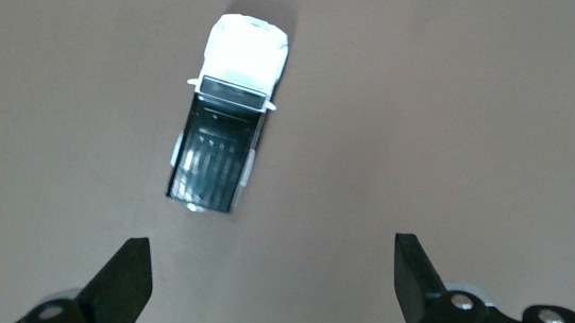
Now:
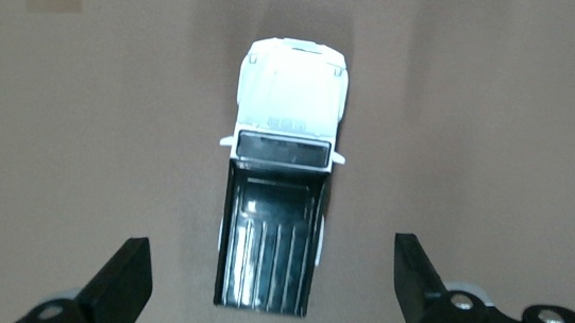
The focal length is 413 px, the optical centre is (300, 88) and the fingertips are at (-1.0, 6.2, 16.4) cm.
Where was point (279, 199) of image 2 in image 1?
[224, 125]
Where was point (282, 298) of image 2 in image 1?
[216, 197]
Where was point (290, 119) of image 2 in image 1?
[241, 74]
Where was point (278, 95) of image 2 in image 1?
[235, 54]
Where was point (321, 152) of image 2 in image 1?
[259, 99]
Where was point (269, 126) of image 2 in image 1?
[225, 76]
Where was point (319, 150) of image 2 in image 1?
[258, 98]
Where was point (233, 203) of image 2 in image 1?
[191, 123]
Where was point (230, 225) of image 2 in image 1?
[186, 138]
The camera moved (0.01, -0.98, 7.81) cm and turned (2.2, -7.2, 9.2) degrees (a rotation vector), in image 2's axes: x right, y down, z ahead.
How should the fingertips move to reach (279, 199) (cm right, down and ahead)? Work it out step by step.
In image 1: (224, 125)
Lens distortion: small
Without the rotation = (224, 125) rotated by (-2.2, 7.2, -9.2) degrees = (284, 148)
Parallax in y = 148 - 199 = -51 px
Pixels from centre = 148 - 88 = 60 px
Depth = (focal length * move down - pixels from centre * move ahead) / parallax = (413 * (-0.98) - 60 * 7.81) / (-51) = (-404.74 - 468.6) / (-51) = -873.34 / (-51) = 17.1 cm
Right of the camera = (x - centre x) * depth / focal length = (279 - 300) * 17.1 / 413 = -0.9 cm
Down from the camera = (y - centre y) * depth / focal length = (199 - 88) * 17.1 / 413 = 4.6 cm
Offset = (right, down, depth) - fingertips = (-0.9, 4.6, 17.1) - (-1.0, 6.2, 16.4) = (0.1, -1.6, 0.7) cm
Between the fingers? maybe
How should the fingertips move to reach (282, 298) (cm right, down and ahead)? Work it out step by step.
In image 1: (216, 197)
Lens distortion: small
Without the rotation = (216, 197) rotated by (-2.2, 7.2, -9.2) degrees = (288, 220)
Parallax in y = 220 - 298 = -78 px
Pixels from centre = 220 - 88 = 132 px
Depth = (focal length * move down - pixels from centre * move ahead) / parallax = (413 * (-0.98) - 132 * 7.81) / (-78) = (-404.74 - 1030.92) / (-78) = -1435.66 / (-78) = 18.4 cm
Right of the camera = (x - centre x) * depth / focal length = (282 - 300) * 18.4 / 413 = -0.8 cm
Down from the camera = (y - centre y) * depth / focal length = (298 - 88) * 18.4 / 413 = 9.4 cm
Offset = (right, down, depth) - fingertips = (-0.8, 9.4, 18.4) - (-1.0, 6.2, 16.4) = (0.2, 3.2, 2.0) cm
Between the fingers? no
